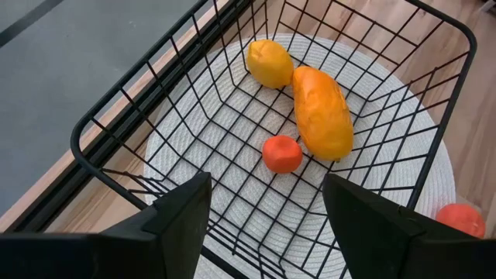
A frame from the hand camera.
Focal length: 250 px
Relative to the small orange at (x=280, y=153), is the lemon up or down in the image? up
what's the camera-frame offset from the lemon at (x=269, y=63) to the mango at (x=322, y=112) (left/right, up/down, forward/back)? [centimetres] 5.2 cm to the right; 6.2 cm down; 3.7 cm back
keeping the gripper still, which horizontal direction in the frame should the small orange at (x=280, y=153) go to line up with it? left
